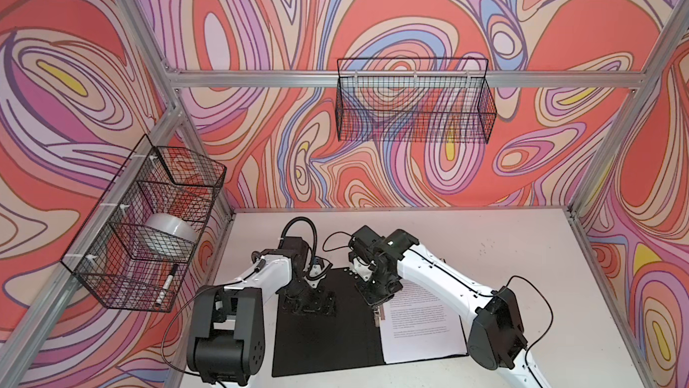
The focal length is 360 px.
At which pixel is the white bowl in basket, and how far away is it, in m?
(183, 237), 0.721 m
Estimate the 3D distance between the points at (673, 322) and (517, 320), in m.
0.496
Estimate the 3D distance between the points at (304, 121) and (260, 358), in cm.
71.3
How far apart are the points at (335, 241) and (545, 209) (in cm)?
85.3
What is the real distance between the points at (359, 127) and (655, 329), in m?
0.947
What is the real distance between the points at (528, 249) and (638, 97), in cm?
49.3
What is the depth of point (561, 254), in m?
1.125
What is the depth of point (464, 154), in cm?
113.1
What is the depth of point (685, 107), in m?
0.821
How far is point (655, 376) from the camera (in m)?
0.920
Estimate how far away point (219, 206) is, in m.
1.217
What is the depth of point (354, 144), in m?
1.094
